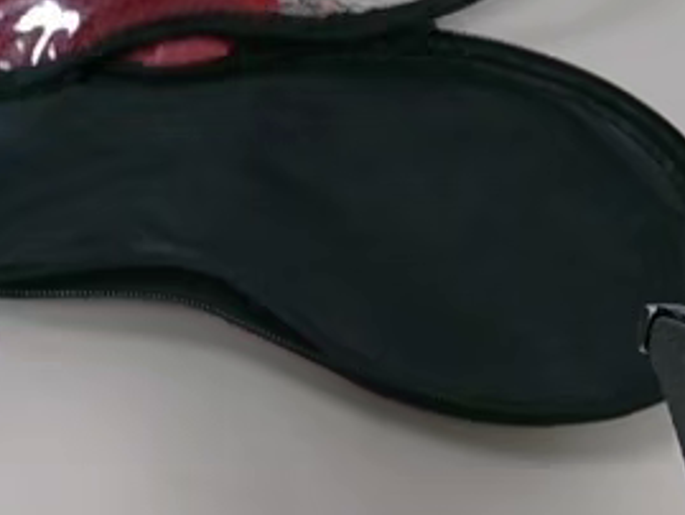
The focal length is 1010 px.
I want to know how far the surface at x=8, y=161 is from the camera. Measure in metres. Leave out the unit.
0.286

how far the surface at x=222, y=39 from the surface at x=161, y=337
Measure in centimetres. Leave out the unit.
10.8

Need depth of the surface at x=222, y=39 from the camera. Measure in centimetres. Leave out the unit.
32.4

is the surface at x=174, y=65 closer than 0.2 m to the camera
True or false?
False.

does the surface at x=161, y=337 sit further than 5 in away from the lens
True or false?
True.

